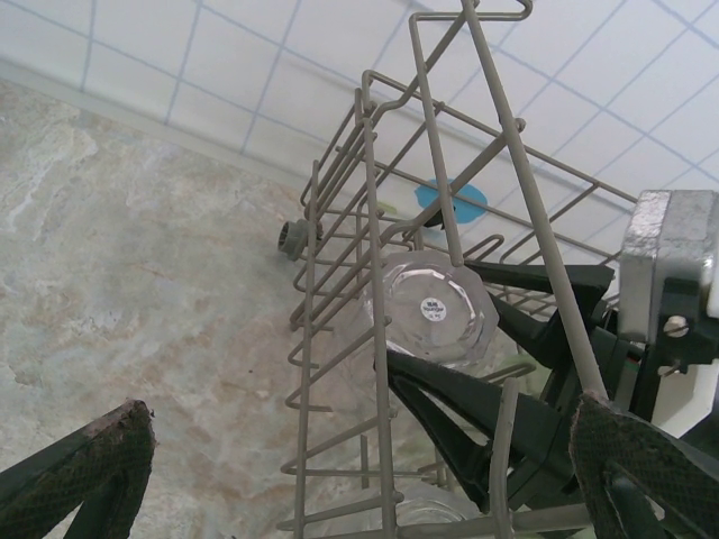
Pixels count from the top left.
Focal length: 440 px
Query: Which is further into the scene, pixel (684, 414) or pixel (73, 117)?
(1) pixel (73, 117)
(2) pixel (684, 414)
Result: 1
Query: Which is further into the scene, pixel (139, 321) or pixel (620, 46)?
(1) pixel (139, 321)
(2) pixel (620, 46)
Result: 2
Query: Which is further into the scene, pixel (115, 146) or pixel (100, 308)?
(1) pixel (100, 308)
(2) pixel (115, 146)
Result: 2
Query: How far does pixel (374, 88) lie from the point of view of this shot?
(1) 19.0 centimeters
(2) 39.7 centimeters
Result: 2
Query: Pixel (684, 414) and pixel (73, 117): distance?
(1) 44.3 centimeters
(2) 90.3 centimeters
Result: 1
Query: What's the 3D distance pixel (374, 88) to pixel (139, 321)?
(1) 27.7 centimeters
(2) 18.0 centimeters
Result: 1
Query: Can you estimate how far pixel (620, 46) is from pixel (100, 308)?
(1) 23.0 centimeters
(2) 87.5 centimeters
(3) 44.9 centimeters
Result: 3
